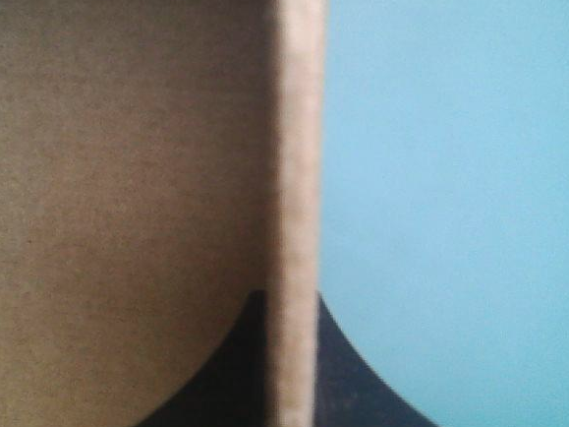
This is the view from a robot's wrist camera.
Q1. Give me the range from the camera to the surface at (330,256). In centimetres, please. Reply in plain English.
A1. The surface at (330,256) appears at a camera distance of 26.0 cm.

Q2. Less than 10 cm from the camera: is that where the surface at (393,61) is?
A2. No

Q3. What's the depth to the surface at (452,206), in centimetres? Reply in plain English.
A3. From the viewpoint of this photo, the surface at (452,206) is 27.4 cm away.

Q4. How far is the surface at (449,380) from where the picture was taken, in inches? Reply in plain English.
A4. The camera sees the surface at (449,380) at a depth of 10.5 in.

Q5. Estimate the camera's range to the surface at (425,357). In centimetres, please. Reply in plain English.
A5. The range from the camera to the surface at (425,357) is 26.6 cm.

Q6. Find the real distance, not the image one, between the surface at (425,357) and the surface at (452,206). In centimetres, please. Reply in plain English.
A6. The distance from the surface at (425,357) to the surface at (452,206) is 8.4 cm.

